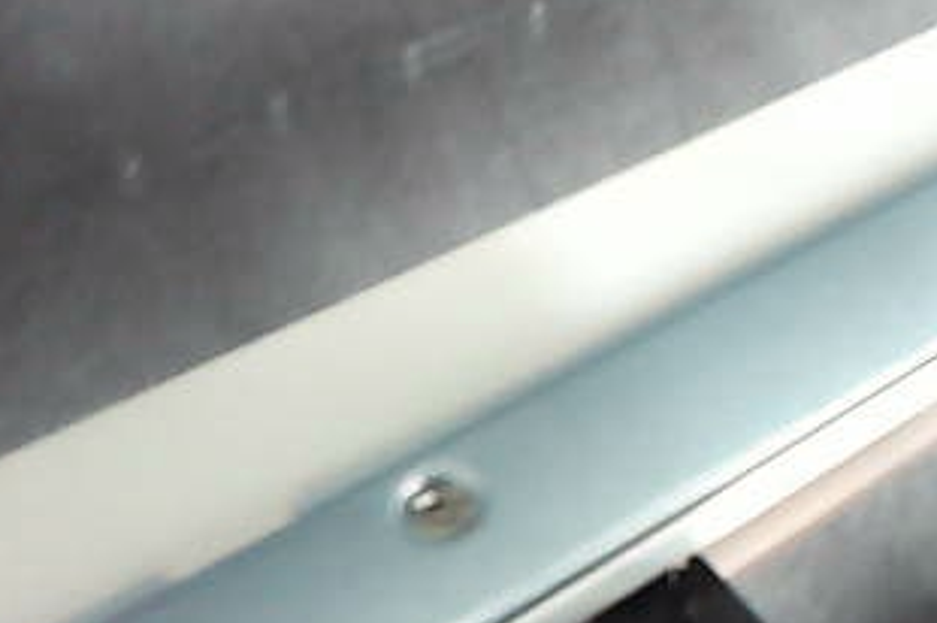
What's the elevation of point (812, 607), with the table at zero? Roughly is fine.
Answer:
around 0 millimeters
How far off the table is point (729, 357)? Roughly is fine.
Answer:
around 126 millimeters
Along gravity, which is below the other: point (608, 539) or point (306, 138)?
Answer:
point (306, 138)
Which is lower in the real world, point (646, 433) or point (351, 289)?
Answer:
point (351, 289)
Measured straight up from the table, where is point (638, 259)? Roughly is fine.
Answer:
around 111 millimeters
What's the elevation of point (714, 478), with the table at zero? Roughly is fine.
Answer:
around 132 millimeters
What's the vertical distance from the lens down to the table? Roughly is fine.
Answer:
around 248 millimeters
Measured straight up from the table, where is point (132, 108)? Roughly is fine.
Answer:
around 72 millimeters
